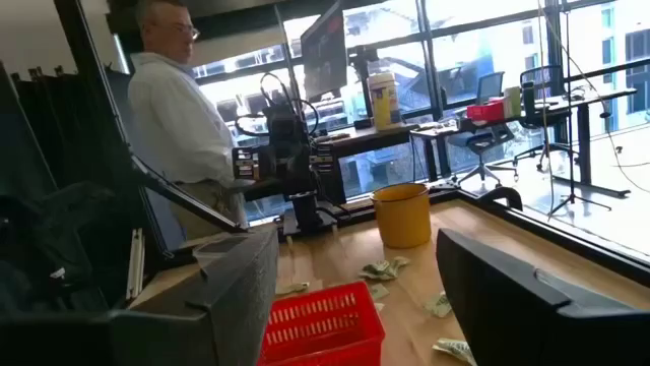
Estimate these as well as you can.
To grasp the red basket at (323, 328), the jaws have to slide left.
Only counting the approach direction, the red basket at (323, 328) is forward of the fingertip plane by 22 centimetres.
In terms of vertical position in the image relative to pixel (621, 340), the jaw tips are further up.
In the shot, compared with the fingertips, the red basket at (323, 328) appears lower.
